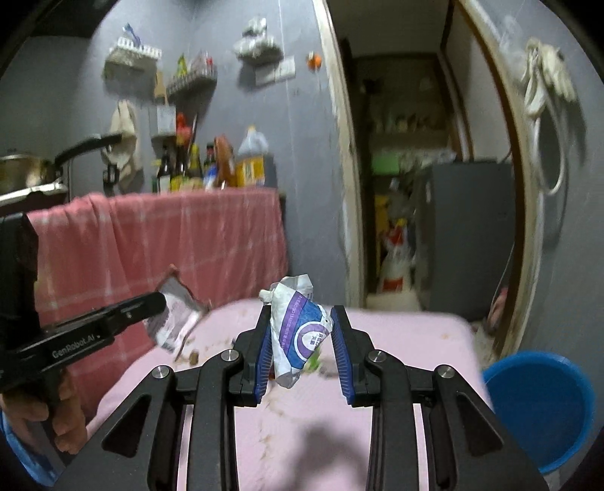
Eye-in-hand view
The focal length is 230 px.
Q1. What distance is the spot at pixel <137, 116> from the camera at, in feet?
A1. It's 2.3 ft away.

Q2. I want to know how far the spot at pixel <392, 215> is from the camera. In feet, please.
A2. Depth: 5.4 ft.

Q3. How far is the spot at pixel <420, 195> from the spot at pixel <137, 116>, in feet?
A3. I'd say 5.0 ft.

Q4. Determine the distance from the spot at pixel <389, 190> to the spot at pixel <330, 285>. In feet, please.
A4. Estimated: 3.7 ft.

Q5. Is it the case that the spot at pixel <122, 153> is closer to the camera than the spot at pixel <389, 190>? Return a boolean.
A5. true

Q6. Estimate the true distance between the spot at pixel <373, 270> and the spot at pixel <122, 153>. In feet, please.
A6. About 5.4 ft.

